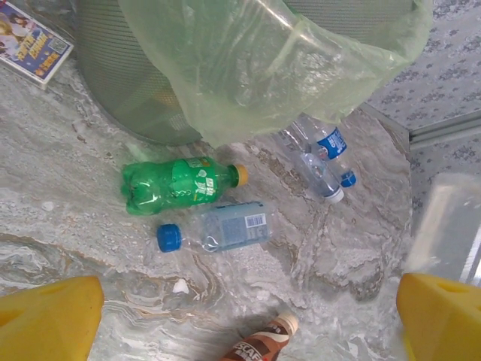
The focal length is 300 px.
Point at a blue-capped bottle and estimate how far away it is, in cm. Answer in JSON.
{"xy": [218, 229], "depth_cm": 35.5}
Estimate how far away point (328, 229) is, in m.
0.548
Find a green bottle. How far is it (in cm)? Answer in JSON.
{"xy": [176, 183], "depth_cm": 33.5}
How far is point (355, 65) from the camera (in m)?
0.154
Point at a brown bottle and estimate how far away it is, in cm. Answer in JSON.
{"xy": [263, 346], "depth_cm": 37.8}
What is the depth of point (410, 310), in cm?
8.6
